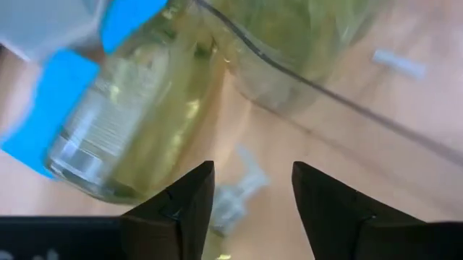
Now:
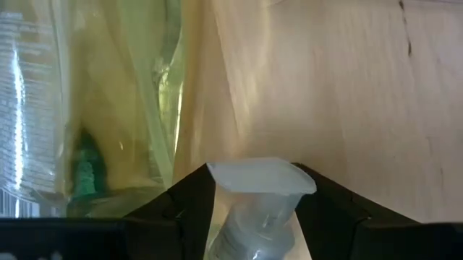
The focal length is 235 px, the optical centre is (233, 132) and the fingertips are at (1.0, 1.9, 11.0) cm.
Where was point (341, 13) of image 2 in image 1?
[282, 128]
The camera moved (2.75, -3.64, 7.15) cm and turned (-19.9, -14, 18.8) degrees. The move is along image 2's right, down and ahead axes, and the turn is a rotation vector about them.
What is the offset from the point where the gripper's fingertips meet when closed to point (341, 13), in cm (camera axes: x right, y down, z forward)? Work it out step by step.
Same point in image 1: (282, 128)
Lens distortion: small
Without the rotation = (282, 128) rotated by (19.9, 14, -18.8) degrees = (334, 9)
Parallax in x = 334 - 341 = -7 px, too small to triangulate
Depth by eye ≈ 9.3 cm
Right of the camera = (x - centre x) · depth / focal length = (341 - 233) · 9.3 / 235 = 4.3 cm
Down from the camera = (y - centre y) · depth / focal length = (13 - 132) · 9.3 / 235 = -4.7 cm
From the fingertips = (right, down, depth) - fingertips = (4.3, -4.7, 9.3) - (1.0, 1.9, 11.0) = (3.3, -6.6, -1.7) cm
Between the fingers? no
